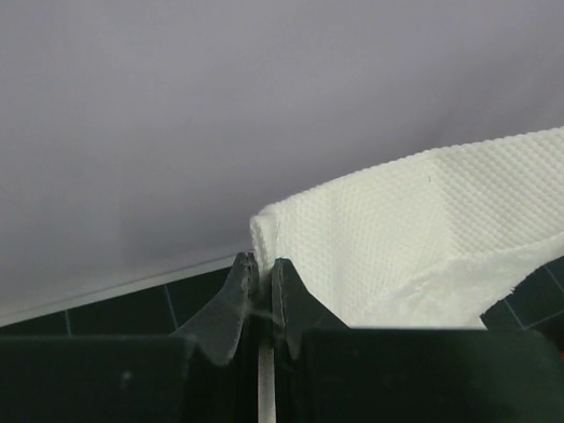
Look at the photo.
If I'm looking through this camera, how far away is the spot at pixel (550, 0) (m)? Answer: 0.360 m.
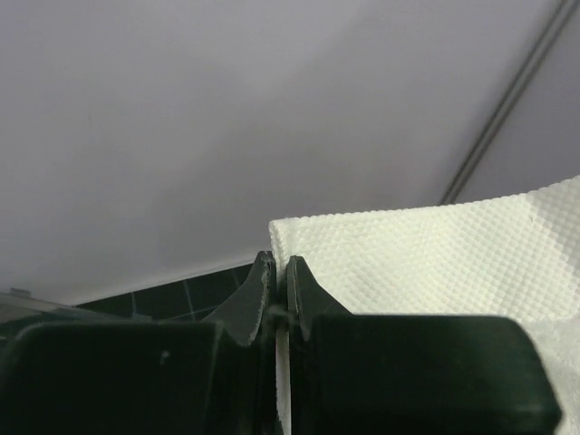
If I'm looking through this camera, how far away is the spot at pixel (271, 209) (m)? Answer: 0.735 m.
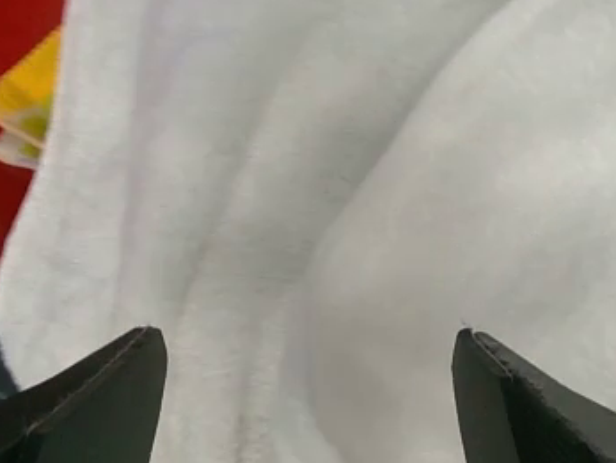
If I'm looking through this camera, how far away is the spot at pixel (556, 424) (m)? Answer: 0.094 m.
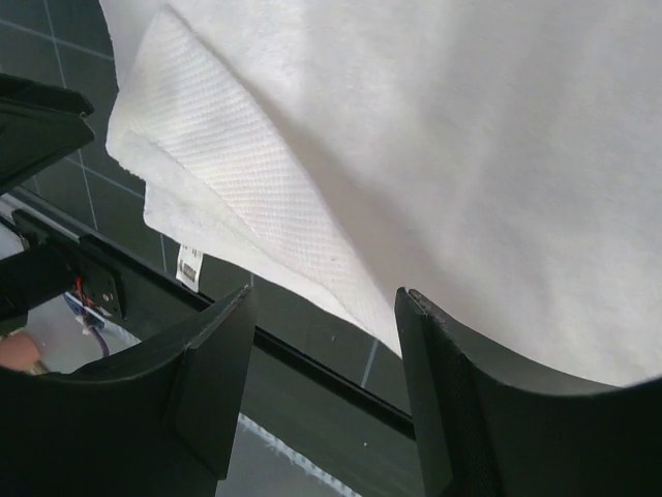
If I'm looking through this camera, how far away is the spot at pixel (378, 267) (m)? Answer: 0.223 m.
